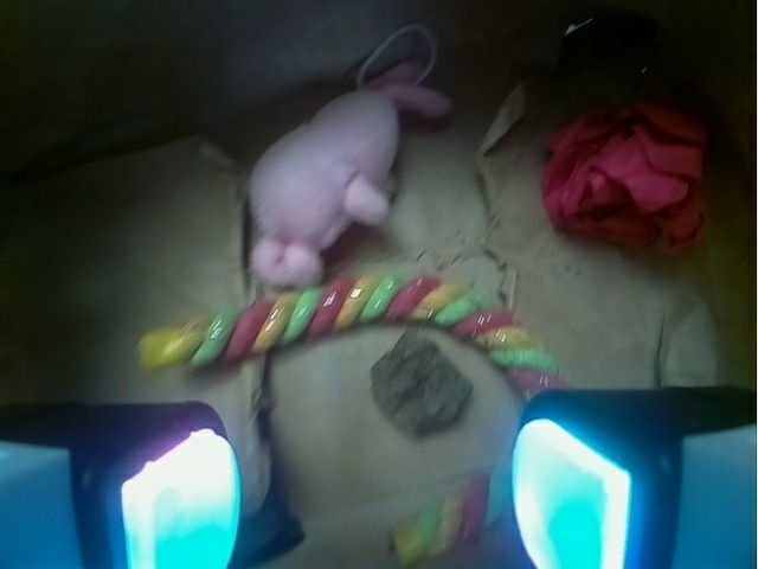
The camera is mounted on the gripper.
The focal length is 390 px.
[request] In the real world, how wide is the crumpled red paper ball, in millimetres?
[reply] The crumpled red paper ball: about 53 mm.
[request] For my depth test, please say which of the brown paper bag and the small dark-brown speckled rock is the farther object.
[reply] It's the brown paper bag.
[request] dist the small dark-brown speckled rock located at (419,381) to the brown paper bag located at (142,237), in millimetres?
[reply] Estimated: 122 mm.
